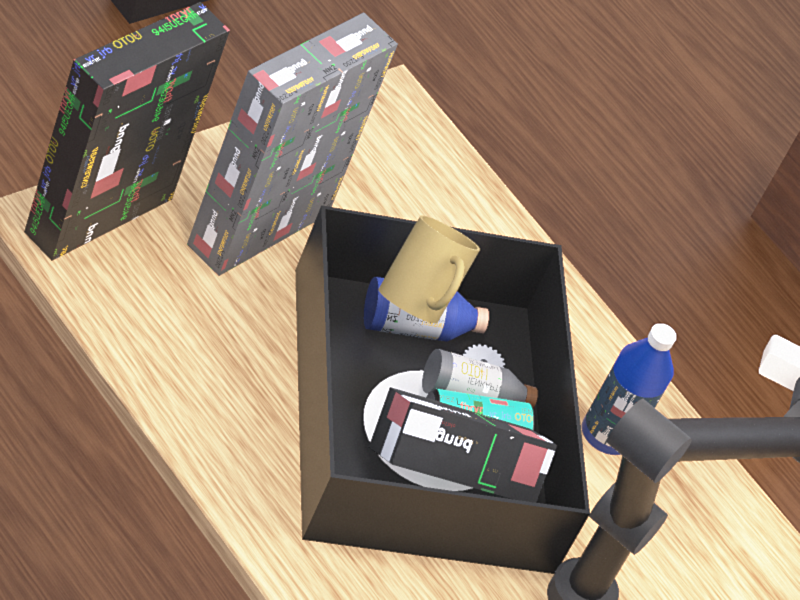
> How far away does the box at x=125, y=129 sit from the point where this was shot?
It's roughly 3.18 meters from the lens.
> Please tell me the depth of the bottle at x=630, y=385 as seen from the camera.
I'd say 3.26 meters.
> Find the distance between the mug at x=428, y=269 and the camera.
Somewhere near 3.24 meters.
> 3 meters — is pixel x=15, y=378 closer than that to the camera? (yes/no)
No
